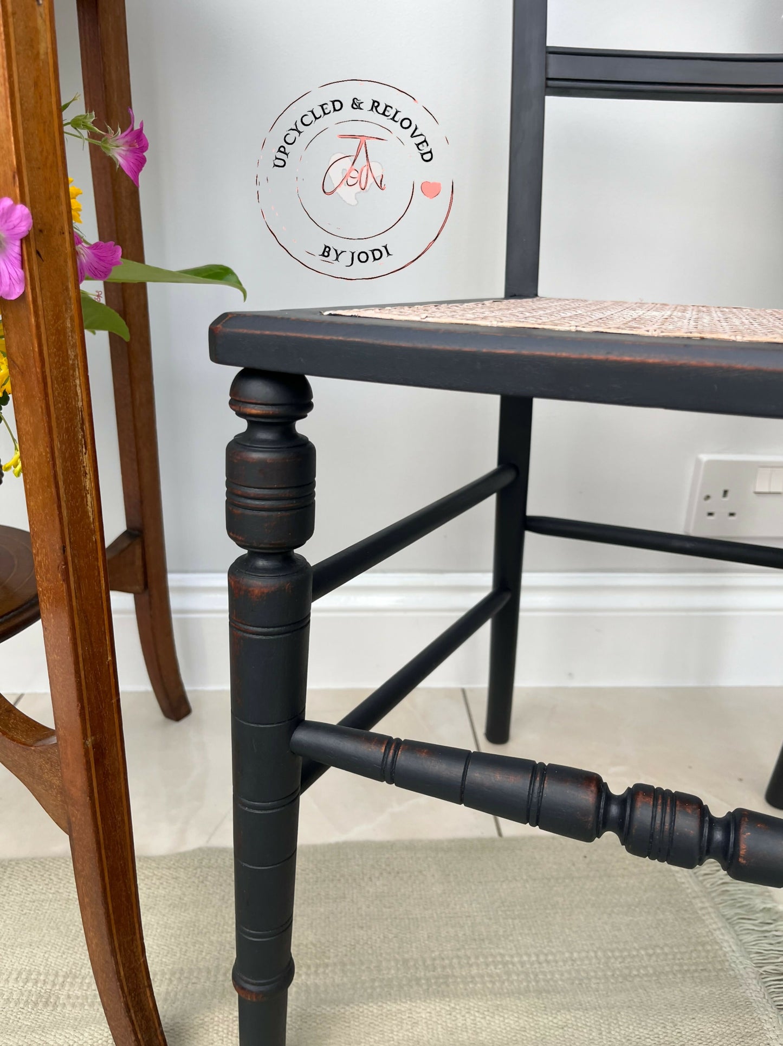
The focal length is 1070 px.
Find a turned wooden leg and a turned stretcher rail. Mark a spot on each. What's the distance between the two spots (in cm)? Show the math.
Turned wooden leg: at (507, 562), depth ≈ 101.0 cm
Turned stretcher rail: at (413, 675), depth ≈ 80.1 cm
Offset across the image ≈ 12.1 cm
Depth offset = 101.0 - 80.1 = 20.9 cm
Total distance = √(offset across the image² + depth offset²) = √(12.1² + 20.9²) = 24.1 cm
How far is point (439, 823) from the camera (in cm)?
98.9
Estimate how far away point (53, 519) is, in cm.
63.9
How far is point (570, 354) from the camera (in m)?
0.583
